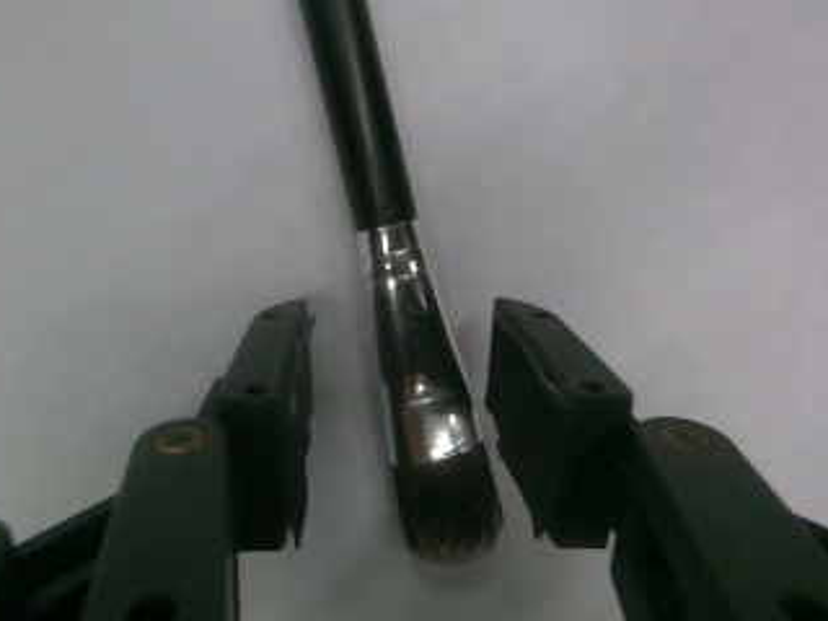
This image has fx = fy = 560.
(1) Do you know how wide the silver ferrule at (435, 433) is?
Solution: 11 mm.
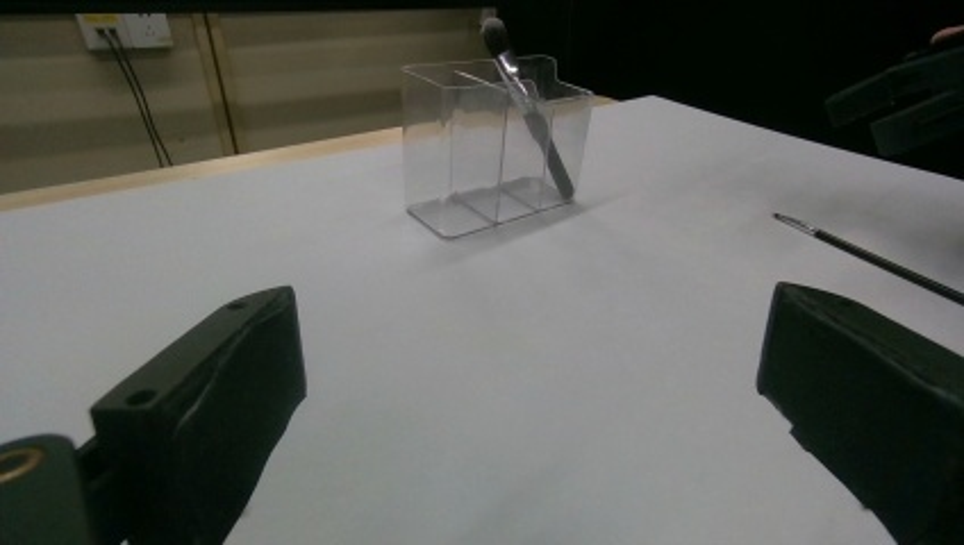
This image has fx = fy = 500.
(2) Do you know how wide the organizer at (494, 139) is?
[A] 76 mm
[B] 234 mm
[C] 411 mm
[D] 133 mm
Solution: D
